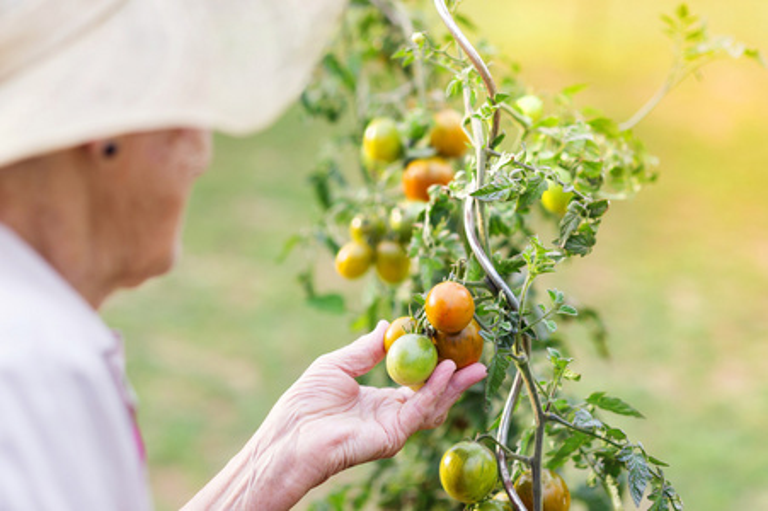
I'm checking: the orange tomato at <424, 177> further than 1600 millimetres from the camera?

No

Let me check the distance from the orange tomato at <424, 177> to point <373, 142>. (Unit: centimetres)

9.4

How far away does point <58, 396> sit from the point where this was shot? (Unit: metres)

0.844

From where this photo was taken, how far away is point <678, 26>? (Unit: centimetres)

115.0

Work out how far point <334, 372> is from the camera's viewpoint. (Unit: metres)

1.042

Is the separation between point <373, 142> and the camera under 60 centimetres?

No

